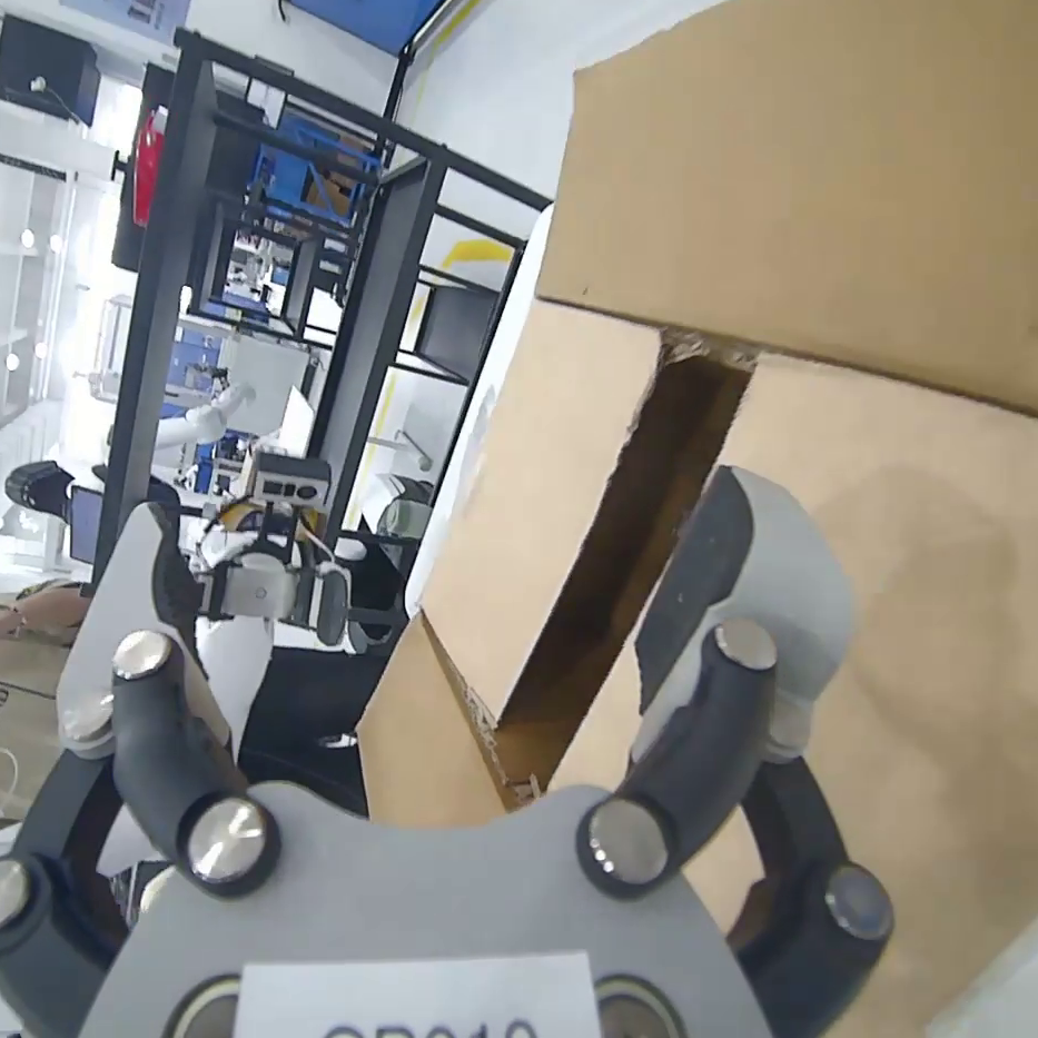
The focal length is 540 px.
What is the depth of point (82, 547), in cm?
144.1
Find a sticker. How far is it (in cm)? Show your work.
Pixel: (496, 995)
Edge pixels: (239, 995), (594, 995)
Apparent span = 594 - 239 = 355 px
True span ~ 3.2 cm
Distance from the camera = focal length * true span / apparent span = 540 * 3.2 / 355 = 4.9 cm
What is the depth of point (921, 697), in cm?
12.6
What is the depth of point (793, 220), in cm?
16.4
